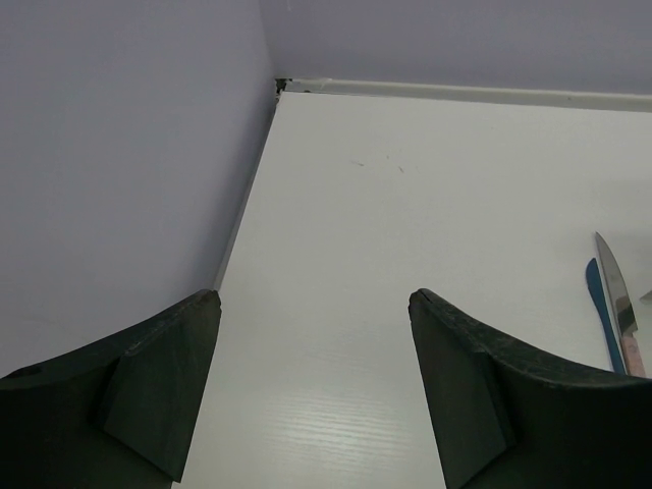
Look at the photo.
What is the fingertip distance to the slim blue handle at (594,282)?
A) 116.2 cm B) 66.4 cm C) 37.9 cm
C
